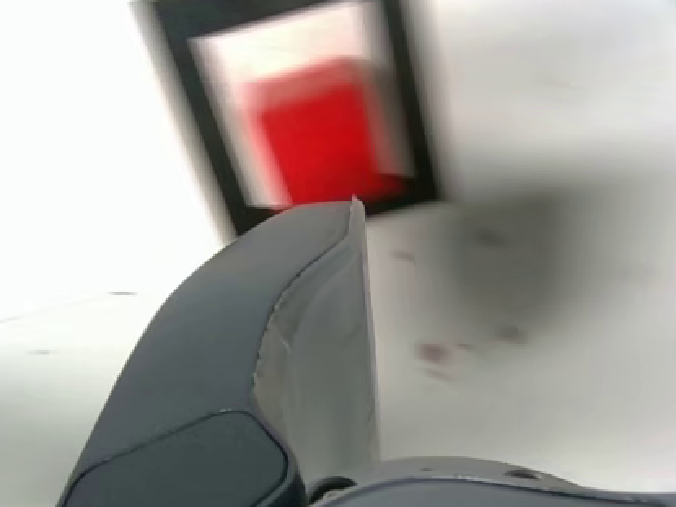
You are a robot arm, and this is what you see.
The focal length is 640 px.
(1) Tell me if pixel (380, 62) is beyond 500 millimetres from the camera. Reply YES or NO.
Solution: NO.
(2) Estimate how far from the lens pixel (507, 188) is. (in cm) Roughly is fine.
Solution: 27 centimetres.
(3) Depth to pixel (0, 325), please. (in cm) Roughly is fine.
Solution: 29 centimetres.
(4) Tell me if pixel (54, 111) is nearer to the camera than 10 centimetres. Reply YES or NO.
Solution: NO.
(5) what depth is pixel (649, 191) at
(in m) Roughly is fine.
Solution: 0.28 metres.
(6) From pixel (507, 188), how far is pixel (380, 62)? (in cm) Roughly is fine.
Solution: 8 centimetres.
